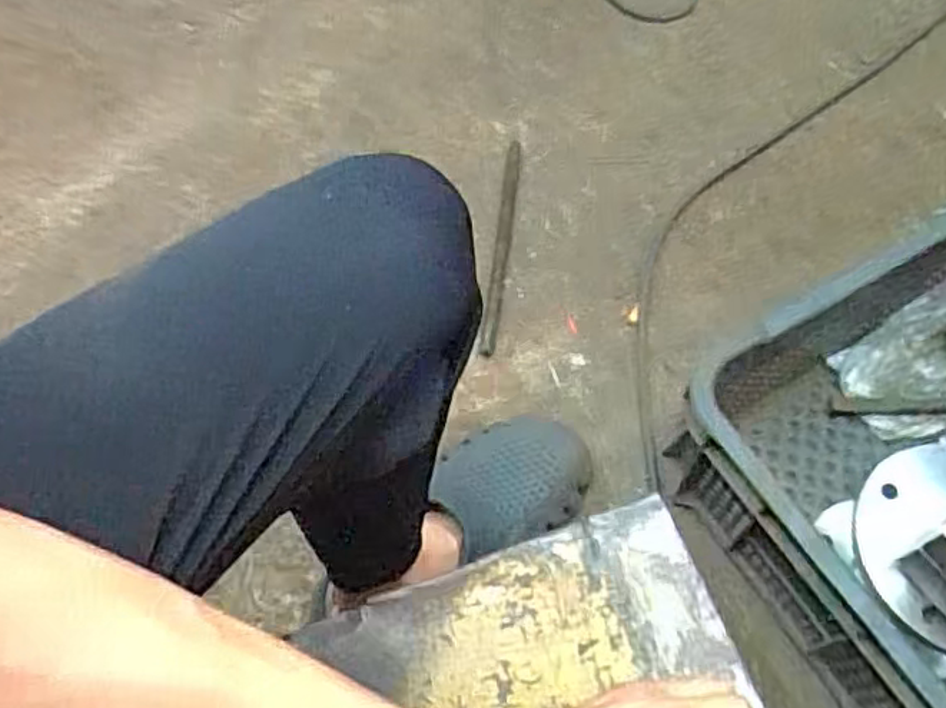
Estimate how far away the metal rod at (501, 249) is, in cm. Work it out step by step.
Opposite edges: (517, 140), (485, 359)
Physical size ≈ 26.0 cm
Size in pixels = √((517 - 485)² + (359 - 140)²) = 221 px
Focal length ≈ 820 px
Depth = focal length · physical size / size in pixels = 820 · 26.0 / 221 = 96.5 cm
